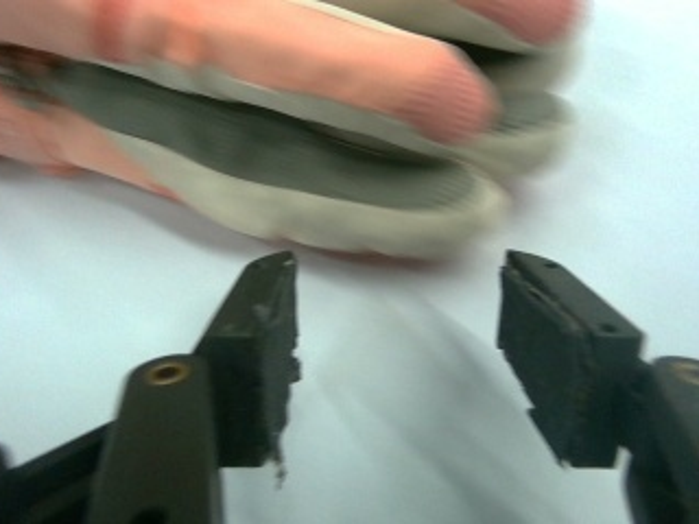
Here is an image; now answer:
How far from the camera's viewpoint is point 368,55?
0.318ft

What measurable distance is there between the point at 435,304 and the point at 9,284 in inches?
4.90

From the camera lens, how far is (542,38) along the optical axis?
11.8 centimetres

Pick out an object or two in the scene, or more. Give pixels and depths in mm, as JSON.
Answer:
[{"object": "gloves", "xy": [258, 132], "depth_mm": 130}]

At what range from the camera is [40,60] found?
0.440 ft

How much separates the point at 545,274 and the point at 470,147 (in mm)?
51

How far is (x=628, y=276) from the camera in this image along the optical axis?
5.49 inches

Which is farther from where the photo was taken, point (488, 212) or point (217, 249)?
point (217, 249)

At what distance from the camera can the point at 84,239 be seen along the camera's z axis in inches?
5.85

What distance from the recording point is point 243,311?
0.08 metres

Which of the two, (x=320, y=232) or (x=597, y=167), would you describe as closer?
(x=320, y=232)

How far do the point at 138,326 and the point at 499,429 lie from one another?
0.10 metres

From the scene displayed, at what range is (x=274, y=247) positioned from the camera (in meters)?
0.15

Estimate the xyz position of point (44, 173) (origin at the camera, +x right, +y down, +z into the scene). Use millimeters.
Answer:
(-102, -30, 161)

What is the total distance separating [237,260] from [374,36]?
0.250ft

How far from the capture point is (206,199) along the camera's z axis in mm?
134

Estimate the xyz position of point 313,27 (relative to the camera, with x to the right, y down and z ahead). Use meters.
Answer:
(-0.007, -0.049, 0.098)
